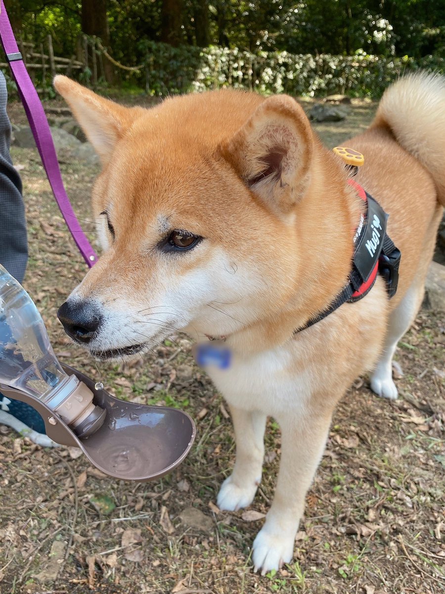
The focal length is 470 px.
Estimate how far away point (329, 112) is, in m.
2.168
